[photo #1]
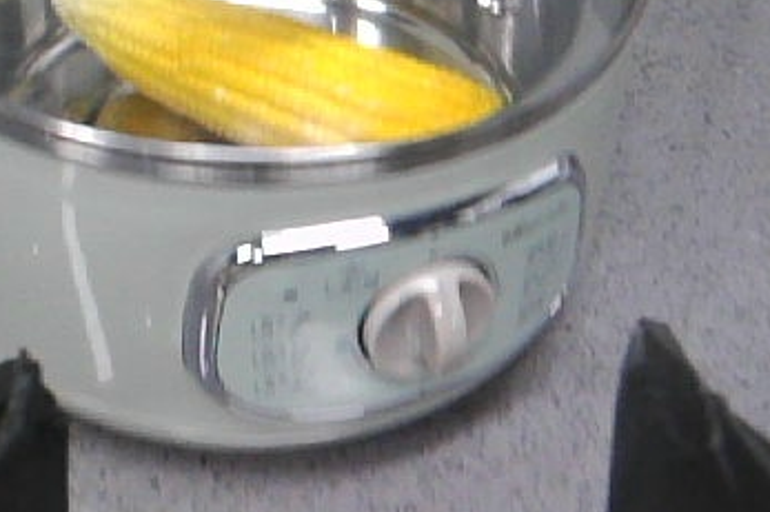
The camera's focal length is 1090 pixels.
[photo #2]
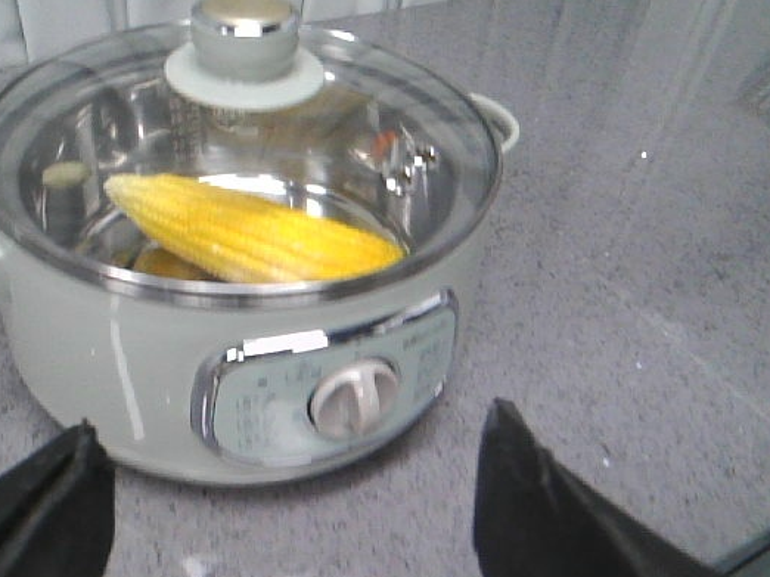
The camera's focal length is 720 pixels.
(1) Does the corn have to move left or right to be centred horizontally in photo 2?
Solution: right
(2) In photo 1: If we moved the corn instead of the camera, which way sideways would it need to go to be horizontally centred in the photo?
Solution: right
